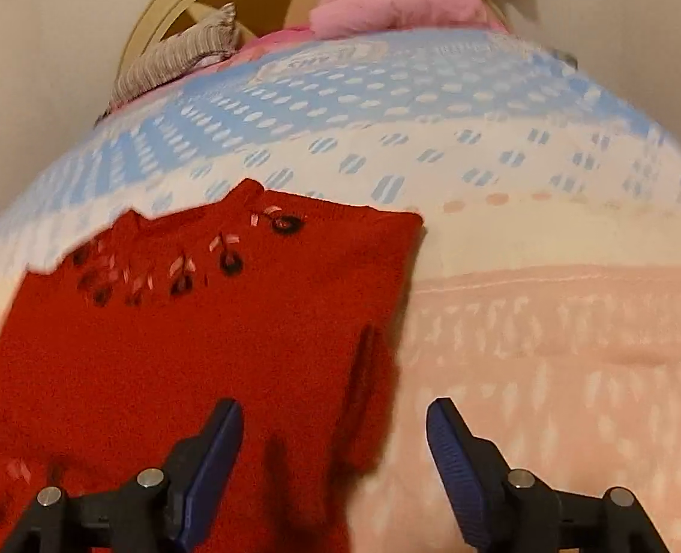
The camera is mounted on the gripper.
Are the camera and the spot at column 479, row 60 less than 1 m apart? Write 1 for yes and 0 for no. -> 1
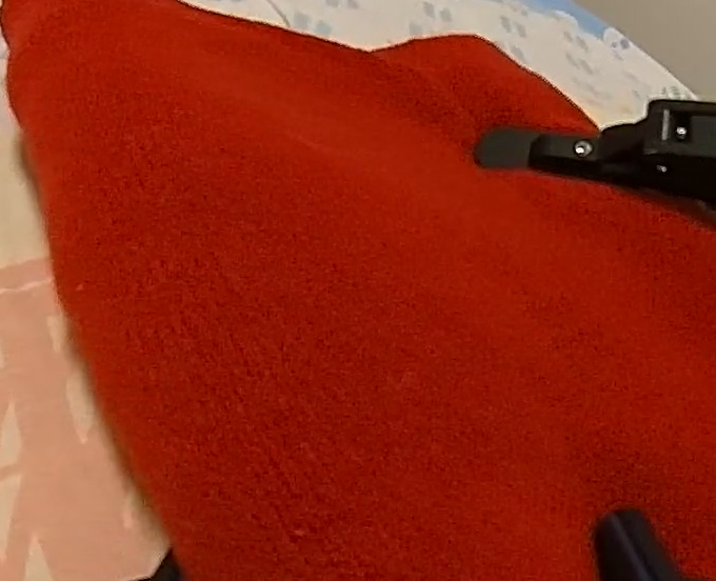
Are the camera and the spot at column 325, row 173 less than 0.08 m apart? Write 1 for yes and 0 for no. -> 0
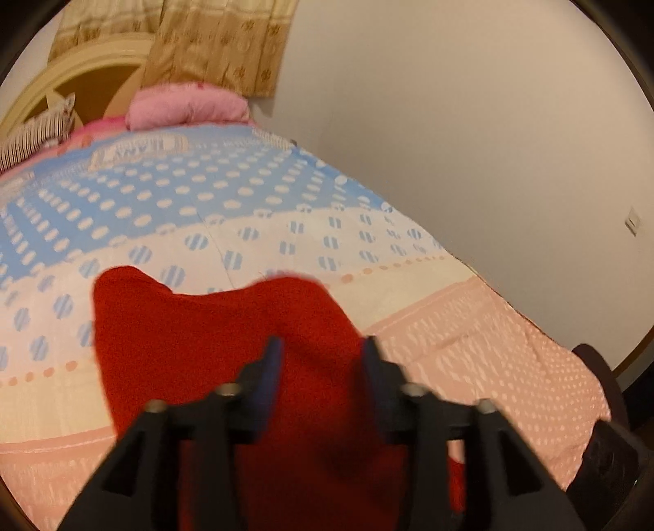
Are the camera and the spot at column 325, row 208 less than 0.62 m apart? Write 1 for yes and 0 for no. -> 1
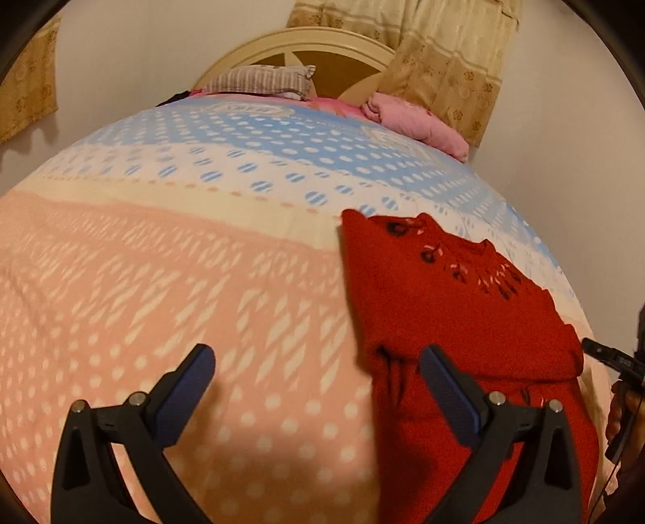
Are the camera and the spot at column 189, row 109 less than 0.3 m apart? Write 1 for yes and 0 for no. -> 0
